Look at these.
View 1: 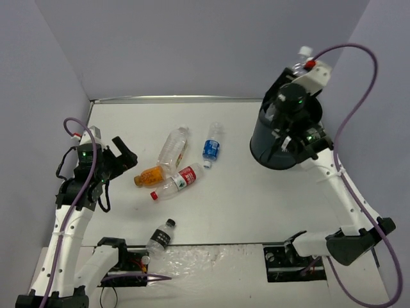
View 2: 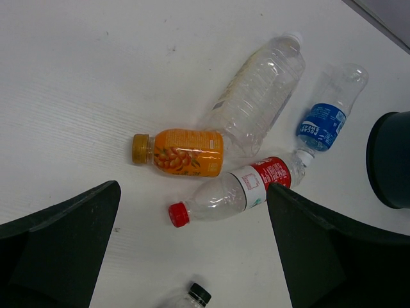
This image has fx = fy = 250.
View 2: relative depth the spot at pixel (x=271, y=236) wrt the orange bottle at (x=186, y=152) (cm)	12.6
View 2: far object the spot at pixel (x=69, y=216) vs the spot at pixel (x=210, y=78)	spot at pixel (x=210, y=78)
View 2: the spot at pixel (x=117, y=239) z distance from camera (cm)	33.6
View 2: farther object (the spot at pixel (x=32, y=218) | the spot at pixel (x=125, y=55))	spot at pixel (x=125, y=55)
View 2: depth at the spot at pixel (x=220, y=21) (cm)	41.2
